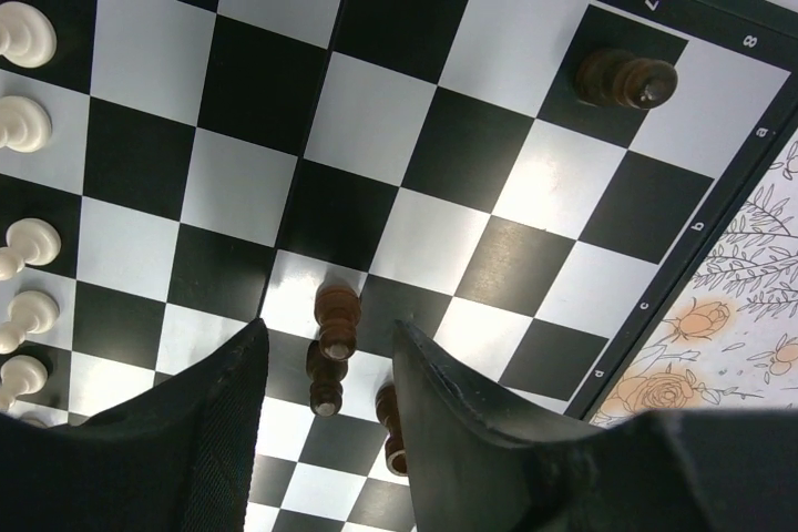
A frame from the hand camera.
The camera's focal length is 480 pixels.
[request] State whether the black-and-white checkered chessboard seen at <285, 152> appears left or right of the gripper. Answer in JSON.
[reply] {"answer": "left"}
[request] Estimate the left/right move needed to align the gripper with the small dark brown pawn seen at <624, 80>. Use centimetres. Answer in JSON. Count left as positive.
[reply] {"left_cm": -7}
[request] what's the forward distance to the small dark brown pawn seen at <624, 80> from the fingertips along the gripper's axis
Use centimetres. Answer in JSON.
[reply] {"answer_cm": 3}
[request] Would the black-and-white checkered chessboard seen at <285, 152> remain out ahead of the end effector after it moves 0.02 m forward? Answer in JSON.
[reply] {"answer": true}
